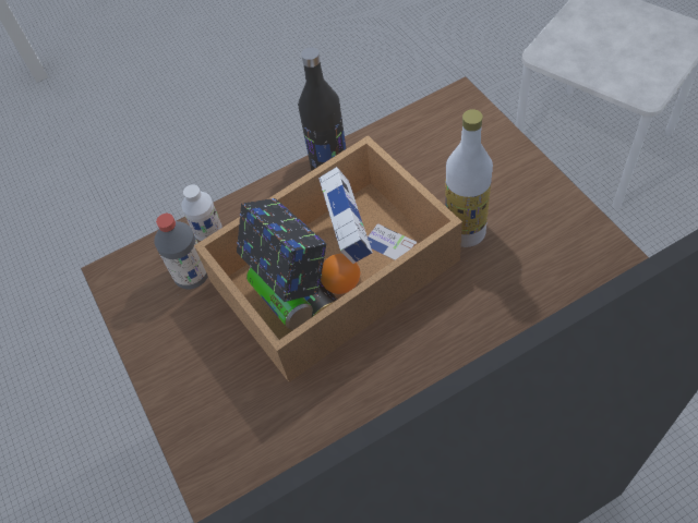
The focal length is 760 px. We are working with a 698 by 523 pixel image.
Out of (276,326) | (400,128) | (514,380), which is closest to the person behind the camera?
(514,380)

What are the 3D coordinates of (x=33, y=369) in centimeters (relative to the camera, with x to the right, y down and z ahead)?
(-99.6, 34.2, 236.4)

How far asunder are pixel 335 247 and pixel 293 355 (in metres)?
0.269

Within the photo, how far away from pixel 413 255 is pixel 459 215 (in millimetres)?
128

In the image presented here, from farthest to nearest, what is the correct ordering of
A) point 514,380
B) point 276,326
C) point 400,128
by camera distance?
1. point 400,128
2. point 276,326
3. point 514,380

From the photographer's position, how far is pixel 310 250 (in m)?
1.161

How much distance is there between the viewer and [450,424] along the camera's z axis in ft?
2.623

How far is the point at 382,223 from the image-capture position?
4.695 ft

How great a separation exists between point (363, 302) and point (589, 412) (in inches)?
15.21

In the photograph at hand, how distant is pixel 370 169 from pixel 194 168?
145.9 centimetres

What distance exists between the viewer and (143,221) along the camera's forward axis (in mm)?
2649

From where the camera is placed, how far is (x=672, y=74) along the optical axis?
85.67 inches

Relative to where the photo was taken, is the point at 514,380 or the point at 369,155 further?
the point at 369,155

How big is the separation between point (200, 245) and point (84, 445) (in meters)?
1.197

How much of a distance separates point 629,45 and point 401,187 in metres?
1.259

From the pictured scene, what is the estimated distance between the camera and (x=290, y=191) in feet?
4.410

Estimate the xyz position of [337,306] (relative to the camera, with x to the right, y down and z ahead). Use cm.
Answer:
(-1.8, 7.2, 120.6)

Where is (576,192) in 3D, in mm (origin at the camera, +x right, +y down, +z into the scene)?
(429, -131, 1434)

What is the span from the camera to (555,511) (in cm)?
162.6

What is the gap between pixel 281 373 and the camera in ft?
4.204

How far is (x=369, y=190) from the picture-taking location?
1.478 metres
